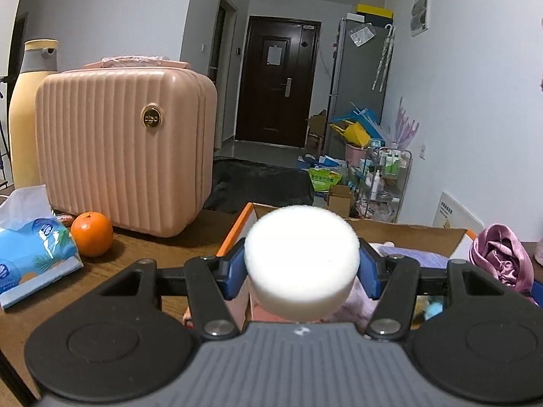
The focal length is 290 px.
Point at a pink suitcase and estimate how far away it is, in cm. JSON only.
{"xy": [125, 139], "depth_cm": 31.7}
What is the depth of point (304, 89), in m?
4.538
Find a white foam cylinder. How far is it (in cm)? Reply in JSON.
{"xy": [301, 250], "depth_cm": 11.9}
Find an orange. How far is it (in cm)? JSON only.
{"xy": [92, 230], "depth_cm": 28.4}
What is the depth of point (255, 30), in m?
4.251
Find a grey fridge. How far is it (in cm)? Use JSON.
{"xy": [354, 70], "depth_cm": 275.2}
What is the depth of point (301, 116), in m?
4.670
